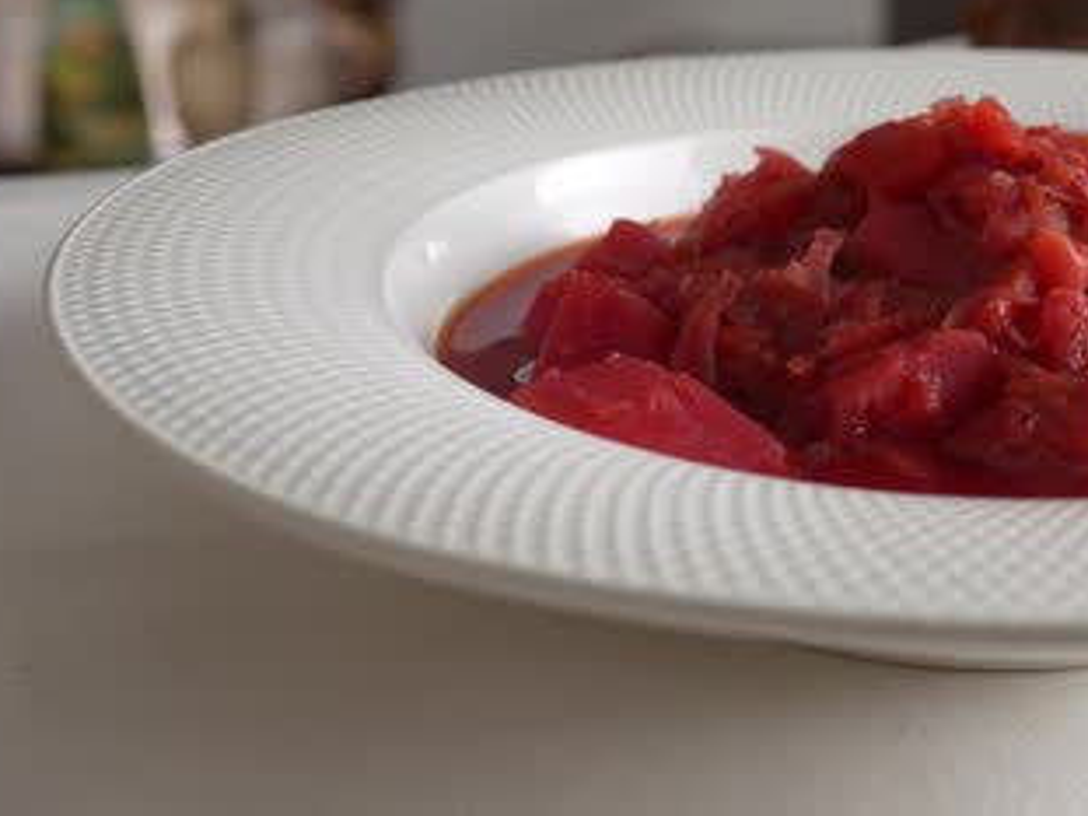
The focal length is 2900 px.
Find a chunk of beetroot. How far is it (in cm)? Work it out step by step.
Pixel: (655, 415)
Edges: (519, 390), (785, 450)
Span in the image = sqrt((785 - 519)^2 + (450 - 390)^2) = 273 px
Actual span ≈ 3.7 cm
Depth = focal length * actual span / span in the image = 2900 * 3.7 / 273 = 39.3 cm
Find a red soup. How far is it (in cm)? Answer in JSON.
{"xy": [984, 330], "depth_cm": 41.5}
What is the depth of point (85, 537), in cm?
40.6
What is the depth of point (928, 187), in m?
0.440
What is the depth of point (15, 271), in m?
0.492
